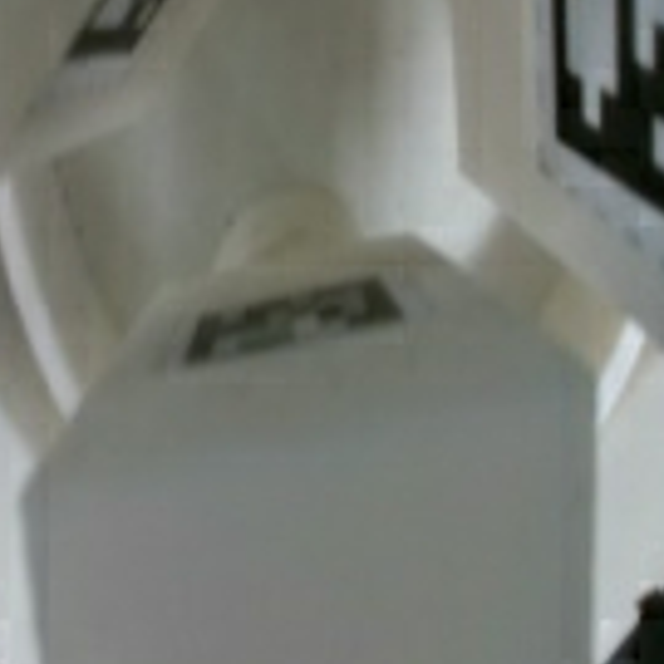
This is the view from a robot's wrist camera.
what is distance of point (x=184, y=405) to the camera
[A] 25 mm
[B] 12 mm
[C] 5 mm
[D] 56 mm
D
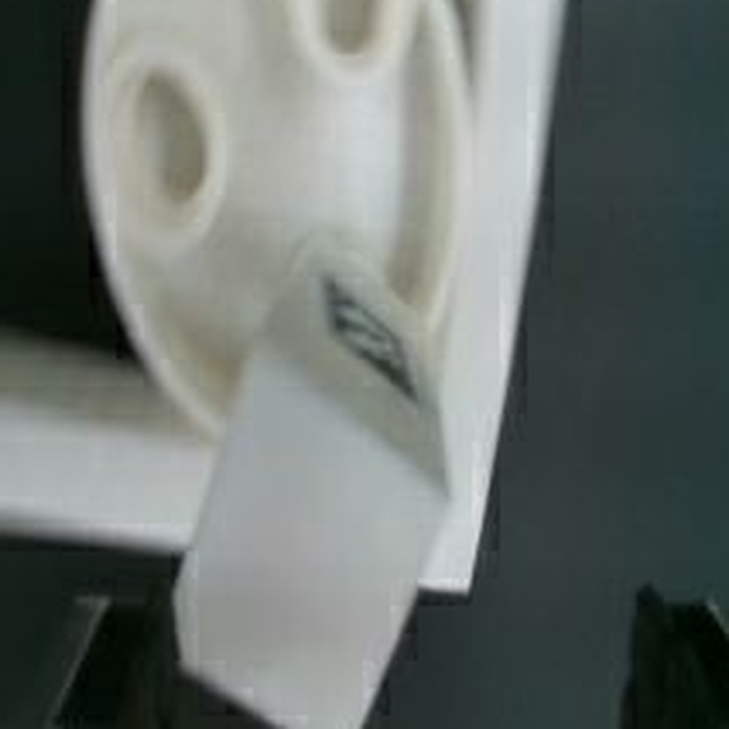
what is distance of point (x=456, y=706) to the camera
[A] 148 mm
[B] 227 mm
B
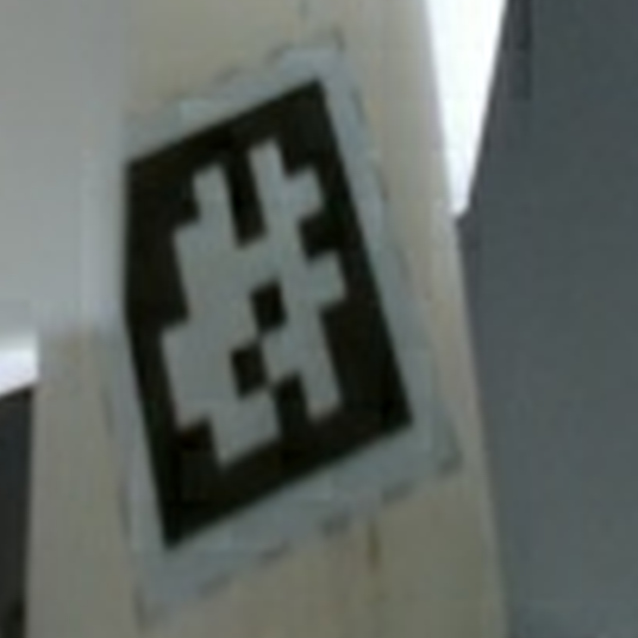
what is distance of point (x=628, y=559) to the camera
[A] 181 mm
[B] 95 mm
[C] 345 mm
C
